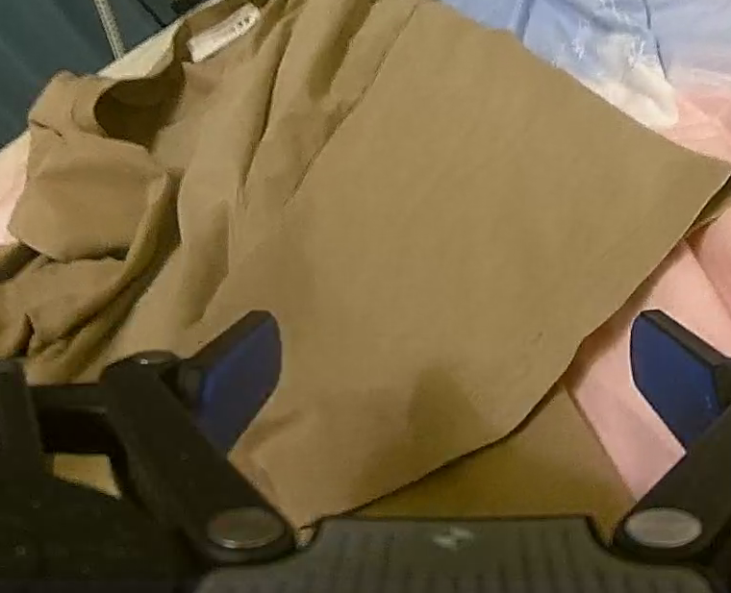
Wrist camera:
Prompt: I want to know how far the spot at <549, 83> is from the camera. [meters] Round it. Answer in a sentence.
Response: The estimated depth of the spot at <549, 83> from the camera is 0.26 m.

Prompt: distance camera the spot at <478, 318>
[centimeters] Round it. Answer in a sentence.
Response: Along the camera's viewing axis, the spot at <478, 318> is 23 cm out.

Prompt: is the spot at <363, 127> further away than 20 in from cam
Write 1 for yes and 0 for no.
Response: 0

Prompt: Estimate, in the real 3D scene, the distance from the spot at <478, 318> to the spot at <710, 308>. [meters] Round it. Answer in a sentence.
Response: The distance of the spot at <478, 318> from the spot at <710, 308> is about 0.07 m.

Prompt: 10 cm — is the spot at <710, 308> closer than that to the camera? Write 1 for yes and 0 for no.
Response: 0

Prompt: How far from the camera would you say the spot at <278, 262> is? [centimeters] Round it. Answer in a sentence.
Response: From the lens, the spot at <278, 262> is about 28 cm away.

